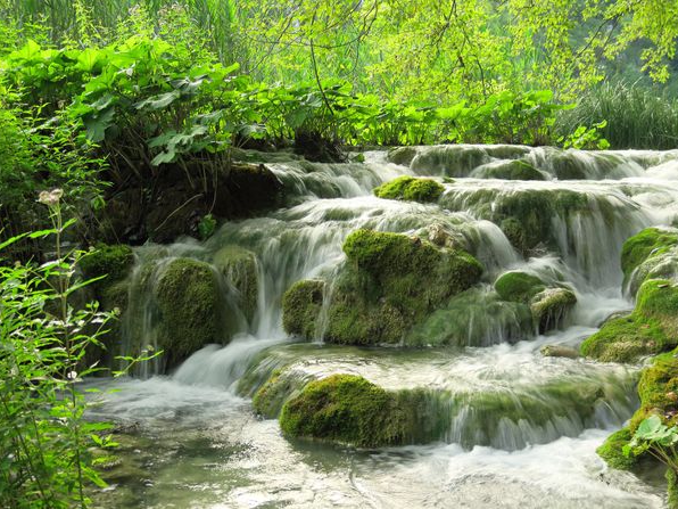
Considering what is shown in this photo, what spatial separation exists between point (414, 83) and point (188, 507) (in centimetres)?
811

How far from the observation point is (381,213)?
766cm

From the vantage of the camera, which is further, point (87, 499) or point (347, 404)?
point (347, 404)

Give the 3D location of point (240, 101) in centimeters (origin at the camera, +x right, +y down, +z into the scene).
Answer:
(-113, -175, 836)

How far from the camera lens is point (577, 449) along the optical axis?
4285mm

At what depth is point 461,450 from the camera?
4.45 metres

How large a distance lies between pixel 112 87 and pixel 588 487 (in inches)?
238

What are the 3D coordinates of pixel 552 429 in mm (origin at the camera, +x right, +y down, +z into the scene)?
(1316, 1081, 4504)

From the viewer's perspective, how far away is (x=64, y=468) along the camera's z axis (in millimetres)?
2676

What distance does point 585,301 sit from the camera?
6.67 meters

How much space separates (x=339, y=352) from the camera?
6.00 meters

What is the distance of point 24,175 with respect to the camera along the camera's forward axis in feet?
21.5

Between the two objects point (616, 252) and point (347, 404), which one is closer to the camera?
point (347, 404)

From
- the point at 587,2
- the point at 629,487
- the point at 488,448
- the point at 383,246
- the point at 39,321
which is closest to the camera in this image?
the point at 39,321

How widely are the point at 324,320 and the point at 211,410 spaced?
5.09 ft

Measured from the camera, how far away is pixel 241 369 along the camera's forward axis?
20.2ft

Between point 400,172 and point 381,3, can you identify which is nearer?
point 381,3

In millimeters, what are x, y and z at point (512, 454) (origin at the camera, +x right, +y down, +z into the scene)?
(1024, 1182, 4309)

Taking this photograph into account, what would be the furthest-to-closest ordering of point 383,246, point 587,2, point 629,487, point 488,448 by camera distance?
point 587,2, point 383,246, point 488,448, point 629,487

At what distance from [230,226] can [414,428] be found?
400 centimetres

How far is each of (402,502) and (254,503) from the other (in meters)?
0.75

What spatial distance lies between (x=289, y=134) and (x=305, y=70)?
7228mm

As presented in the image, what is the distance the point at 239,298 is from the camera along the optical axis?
7172 mm
